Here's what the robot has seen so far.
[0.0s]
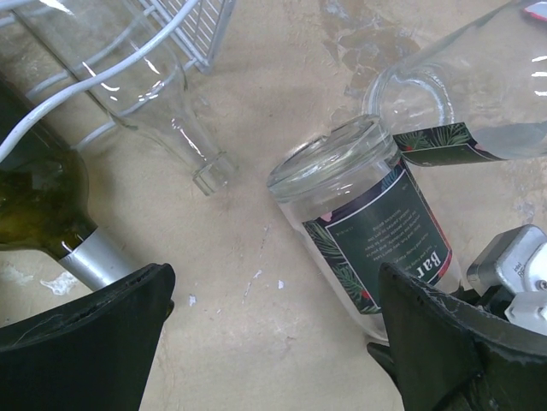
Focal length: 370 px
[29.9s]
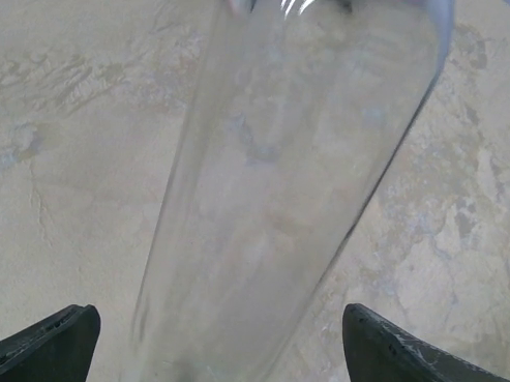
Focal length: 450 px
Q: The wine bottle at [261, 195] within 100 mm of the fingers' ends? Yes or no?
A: no
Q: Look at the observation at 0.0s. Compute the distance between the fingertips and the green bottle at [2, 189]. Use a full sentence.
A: The green bottle at [2, 189] is located 146 mm from the end effector's fingertips.
